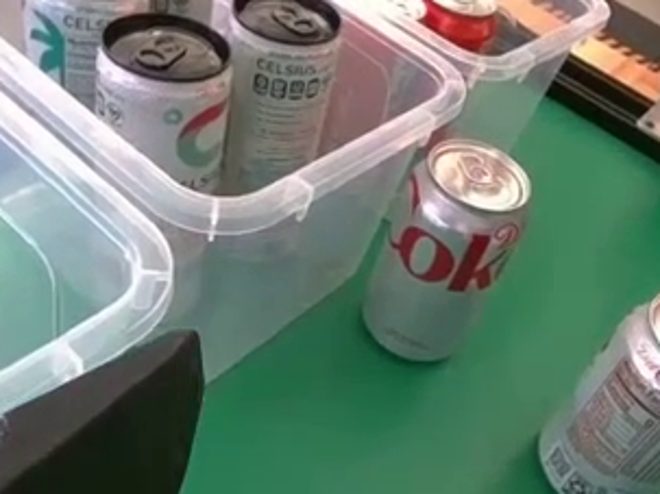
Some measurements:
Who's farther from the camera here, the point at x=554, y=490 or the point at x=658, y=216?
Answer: the point at x=658, y=216
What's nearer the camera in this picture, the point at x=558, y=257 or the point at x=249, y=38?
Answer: the point at x=249, y=38
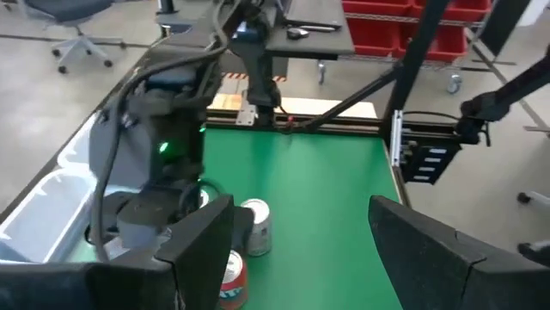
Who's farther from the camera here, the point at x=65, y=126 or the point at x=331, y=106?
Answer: the point at x=65, y=126
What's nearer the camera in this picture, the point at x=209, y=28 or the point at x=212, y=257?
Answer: the point at x=212, y=257
